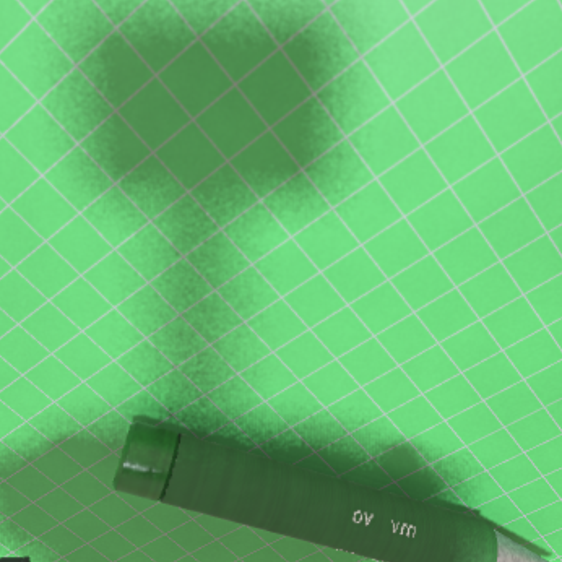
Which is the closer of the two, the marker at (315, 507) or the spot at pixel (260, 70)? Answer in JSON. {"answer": "spot at pixel (260, 70)"}
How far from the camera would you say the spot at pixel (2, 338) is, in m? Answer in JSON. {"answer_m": 0.138}
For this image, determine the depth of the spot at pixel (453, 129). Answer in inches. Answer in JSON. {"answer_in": 4.6}
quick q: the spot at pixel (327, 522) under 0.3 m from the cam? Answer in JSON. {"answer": true}
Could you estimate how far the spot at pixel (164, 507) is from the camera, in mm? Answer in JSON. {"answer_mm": 166}
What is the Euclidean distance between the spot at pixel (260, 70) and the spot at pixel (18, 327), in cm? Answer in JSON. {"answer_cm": 7.9}
